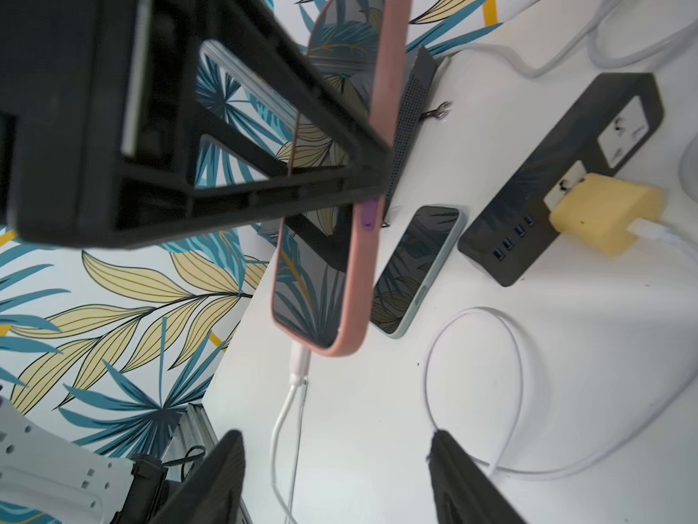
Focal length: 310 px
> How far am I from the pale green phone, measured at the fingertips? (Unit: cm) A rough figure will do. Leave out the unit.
26
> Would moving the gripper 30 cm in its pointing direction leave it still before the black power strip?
No.
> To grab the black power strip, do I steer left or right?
right
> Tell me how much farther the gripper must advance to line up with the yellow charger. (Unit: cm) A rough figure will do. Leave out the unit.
13
